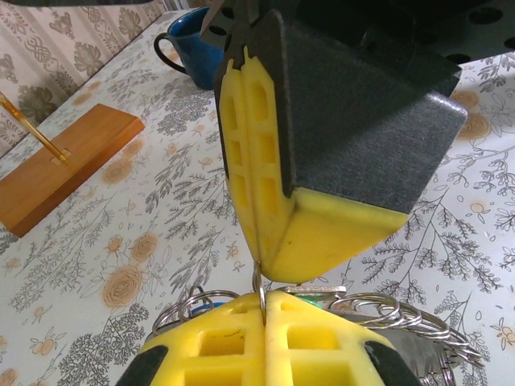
> distance gripper fingertips→the blue mug?
[A] 10.4 centimetres
[B] 40.6 centimetres
[C] 20.5 centimetres
[D] 80.1 centimetres
B
